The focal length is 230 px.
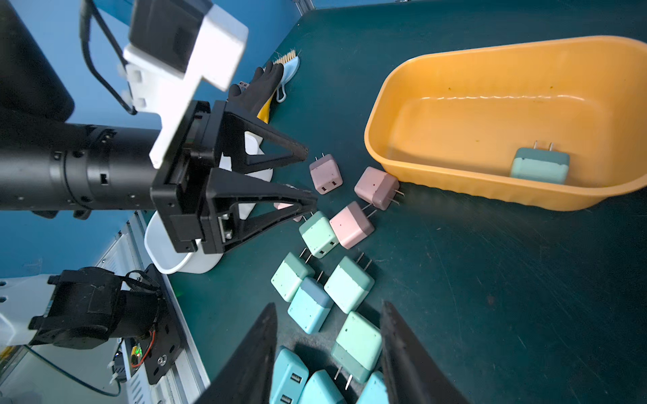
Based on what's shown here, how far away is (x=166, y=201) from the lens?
132 mm

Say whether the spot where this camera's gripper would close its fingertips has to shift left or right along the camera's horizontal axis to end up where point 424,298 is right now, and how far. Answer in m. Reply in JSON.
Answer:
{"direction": "right", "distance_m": 0.105}

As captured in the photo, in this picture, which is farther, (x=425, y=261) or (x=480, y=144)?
(x=480, y=144)

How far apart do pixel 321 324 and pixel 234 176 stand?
20.8 centimetres

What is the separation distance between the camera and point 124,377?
0.37 metres

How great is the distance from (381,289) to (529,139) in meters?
0.24

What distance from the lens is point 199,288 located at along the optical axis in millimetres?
391

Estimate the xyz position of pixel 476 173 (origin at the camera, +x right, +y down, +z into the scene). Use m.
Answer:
(0.149, -0.017, 0.219)

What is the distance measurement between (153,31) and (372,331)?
27.0 centimetres

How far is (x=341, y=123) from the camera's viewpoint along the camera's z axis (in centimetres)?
41.8

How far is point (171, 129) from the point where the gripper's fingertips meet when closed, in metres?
0.13

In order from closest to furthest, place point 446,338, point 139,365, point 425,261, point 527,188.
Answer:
point 527,188 → point 446,338 → point 425,261 → point 139,365

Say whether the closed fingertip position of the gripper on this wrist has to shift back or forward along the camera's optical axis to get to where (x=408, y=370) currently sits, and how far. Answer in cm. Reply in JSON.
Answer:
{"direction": "back", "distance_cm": 2.5}

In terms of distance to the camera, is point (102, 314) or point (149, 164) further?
point (102, 314)

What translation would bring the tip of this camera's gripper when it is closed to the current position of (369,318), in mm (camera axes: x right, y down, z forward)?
(48, 84, 165)

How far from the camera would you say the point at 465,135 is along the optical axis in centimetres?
30.2

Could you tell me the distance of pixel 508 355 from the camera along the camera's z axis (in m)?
0.20

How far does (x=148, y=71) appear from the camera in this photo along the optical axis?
0.393 ft

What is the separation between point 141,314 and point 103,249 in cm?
37.3

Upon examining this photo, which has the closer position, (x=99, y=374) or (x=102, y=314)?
(x=102, y=314)

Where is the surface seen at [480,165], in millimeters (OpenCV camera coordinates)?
(193, -30, 278)

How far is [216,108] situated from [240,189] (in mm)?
70

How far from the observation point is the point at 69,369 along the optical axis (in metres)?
0.44

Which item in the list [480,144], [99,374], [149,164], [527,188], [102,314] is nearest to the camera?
[149,164]

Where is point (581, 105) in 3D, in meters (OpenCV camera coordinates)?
(0.293, -0.091, 0.256)

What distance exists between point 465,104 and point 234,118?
31.2 cm

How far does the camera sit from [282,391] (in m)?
0.22
